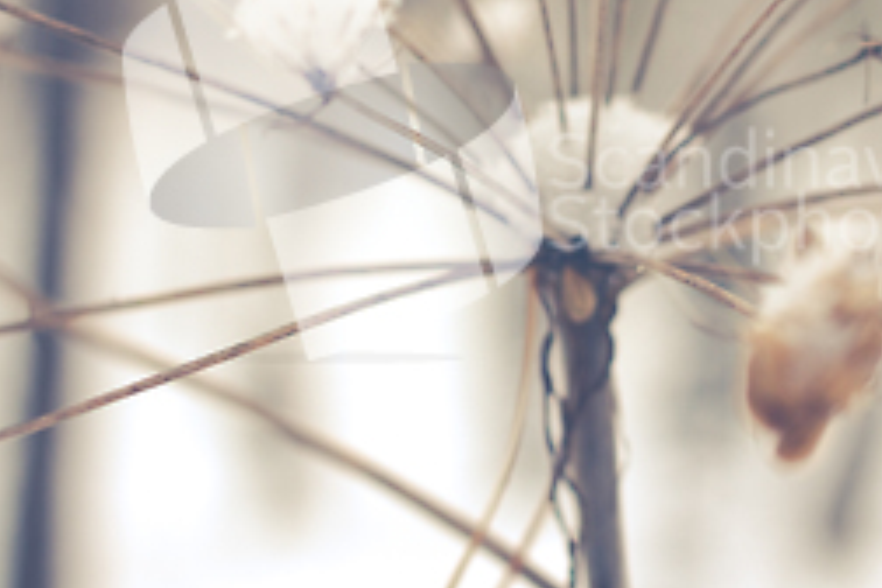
Operator: Does the brown seed pod at <813, 358> stretch wider than 2.3 centimeters?
Robot: nope
Operator: camera to the plant stem at <596, 474> distance pls
Tell me briefly.
Robot: About 12.0 centimeters from the camera.
Operator: Please report the distance between the lens and the brown seed pod at <813, 358>. Answer in a sentence.
Robot: The depth is 8.6 centimeters.
